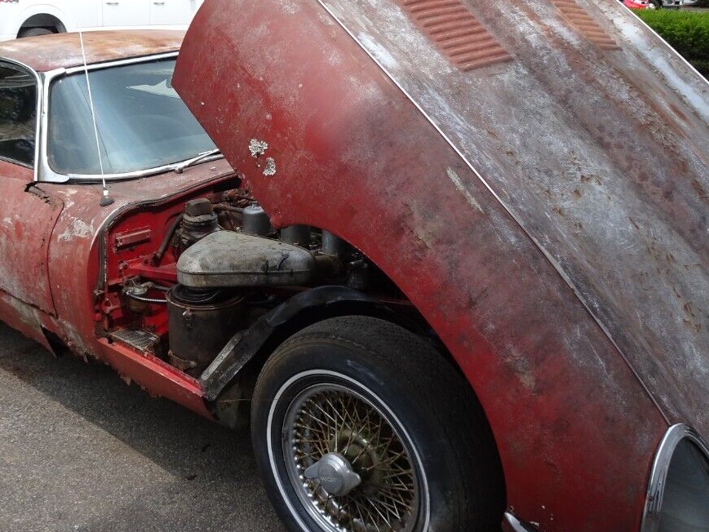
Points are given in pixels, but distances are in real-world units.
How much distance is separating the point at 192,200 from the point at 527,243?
160cm

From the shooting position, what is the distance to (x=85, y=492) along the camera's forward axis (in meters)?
3.13

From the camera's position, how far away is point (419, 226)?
2312mm

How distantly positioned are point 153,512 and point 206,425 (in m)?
0.63

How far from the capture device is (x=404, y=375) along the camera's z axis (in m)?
2.41

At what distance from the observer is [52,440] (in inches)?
136

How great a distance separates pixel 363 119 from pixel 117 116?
1723 mm

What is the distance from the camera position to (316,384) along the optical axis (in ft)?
8.67

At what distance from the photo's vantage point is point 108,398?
382cm

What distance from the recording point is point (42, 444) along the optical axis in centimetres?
343

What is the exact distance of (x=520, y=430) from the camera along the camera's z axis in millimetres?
2222

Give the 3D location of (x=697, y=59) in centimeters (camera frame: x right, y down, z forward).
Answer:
(577, -353, 1505)

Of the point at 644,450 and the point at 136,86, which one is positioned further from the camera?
the point at 136,86

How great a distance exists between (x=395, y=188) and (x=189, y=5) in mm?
14713

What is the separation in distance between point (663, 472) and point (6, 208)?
2.71 metres

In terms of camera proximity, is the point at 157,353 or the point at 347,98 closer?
the point at 347,98

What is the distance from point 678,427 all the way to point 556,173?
2.51 feet

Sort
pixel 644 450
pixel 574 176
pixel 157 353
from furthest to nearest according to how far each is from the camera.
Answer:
pixel 157 353 → pixel 574 176 → pixel 644 450

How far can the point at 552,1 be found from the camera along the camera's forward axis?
324 cm

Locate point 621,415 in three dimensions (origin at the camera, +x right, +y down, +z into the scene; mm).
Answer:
(624, 350, 2157)

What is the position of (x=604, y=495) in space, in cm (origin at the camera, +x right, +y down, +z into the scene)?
(58, 54, 216)

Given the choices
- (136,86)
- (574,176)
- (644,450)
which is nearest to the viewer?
(644,450)

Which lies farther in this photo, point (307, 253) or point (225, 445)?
point (225, 445)
